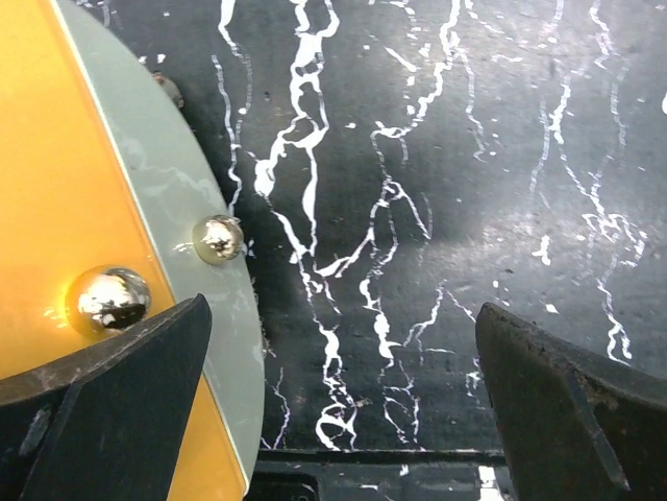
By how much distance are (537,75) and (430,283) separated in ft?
0.396

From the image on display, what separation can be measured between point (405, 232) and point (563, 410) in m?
0.171

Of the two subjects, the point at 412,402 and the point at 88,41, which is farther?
the point at 412,402

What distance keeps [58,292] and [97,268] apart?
1.4 cm

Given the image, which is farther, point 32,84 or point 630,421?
point 32,84

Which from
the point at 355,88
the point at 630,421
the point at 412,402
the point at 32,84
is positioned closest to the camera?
the point at 630,421

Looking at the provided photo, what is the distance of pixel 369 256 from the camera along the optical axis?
25.9cm

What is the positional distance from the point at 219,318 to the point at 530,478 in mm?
142

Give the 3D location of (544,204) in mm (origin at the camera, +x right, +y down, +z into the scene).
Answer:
(112, -25, 235)

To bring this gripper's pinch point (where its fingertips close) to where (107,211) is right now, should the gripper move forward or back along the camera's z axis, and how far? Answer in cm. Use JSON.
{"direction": "forward", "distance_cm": 1.9}

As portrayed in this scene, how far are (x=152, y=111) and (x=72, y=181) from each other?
0.052 meters

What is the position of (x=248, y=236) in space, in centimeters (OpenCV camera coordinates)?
(-5.0, -0.8, 26.9)

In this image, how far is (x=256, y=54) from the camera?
24.0 centimetres

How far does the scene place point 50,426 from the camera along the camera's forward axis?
0.236 ft

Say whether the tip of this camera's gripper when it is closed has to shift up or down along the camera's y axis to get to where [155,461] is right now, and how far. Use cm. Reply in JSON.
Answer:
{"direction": "down", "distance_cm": 3.1}

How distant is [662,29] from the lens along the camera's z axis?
0.205m

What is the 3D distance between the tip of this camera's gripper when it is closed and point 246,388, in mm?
90

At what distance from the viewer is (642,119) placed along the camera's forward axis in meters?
0.216

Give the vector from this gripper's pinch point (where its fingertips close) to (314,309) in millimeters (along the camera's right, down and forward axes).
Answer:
(-14, 16, 126)

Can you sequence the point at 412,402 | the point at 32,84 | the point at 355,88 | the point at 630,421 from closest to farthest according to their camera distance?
the point at 630,421
the point at 32,84
the point at 355,88
the point at 412,402

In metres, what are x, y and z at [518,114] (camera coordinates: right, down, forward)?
(0.094, -0.069, 0.226)

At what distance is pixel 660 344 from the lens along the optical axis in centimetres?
24.4

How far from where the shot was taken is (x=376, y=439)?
29.3 cm

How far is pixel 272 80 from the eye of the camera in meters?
0.242

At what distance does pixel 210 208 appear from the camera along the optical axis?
0.218m

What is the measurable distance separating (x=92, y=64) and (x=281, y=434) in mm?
242
